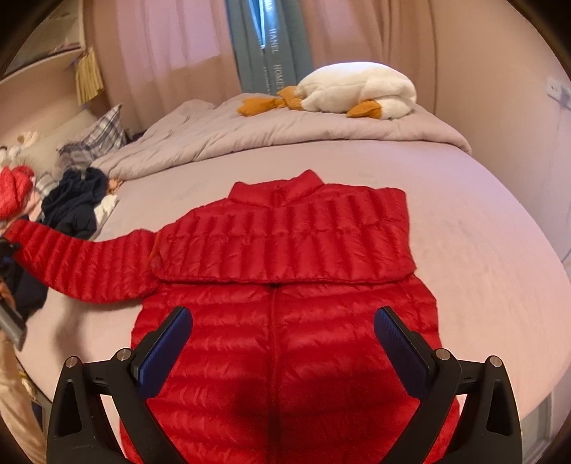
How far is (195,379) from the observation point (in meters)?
0.20

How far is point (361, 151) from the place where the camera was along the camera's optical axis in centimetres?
57.4

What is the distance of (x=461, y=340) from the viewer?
0.19 meters

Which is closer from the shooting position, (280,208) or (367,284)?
(367,284)

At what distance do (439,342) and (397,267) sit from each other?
11.2 centimetres

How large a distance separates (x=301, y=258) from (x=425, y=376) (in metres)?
0.23

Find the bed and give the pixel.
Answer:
(481,221)

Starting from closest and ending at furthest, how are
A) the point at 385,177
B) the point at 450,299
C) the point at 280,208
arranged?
the point at 450,299 → the point at 280,208 → the point at 385,177

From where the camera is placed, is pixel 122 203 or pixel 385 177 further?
pixel 122 203

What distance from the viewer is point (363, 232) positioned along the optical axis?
0.963ft

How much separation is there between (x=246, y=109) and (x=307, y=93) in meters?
0.29

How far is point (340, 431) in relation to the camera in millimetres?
142

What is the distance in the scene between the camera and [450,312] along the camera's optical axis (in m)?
0.22

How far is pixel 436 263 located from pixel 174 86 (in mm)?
1617

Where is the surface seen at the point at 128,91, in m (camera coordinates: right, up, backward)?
(-1.086, 1.075, -0.947)

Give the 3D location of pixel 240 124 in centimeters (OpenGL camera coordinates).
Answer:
(-16.6, 45.2, -71.8)

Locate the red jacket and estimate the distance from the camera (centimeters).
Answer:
(286, 321), 23.5 centimeters

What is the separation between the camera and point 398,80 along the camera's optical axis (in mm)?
542

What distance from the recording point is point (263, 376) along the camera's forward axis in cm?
19.3
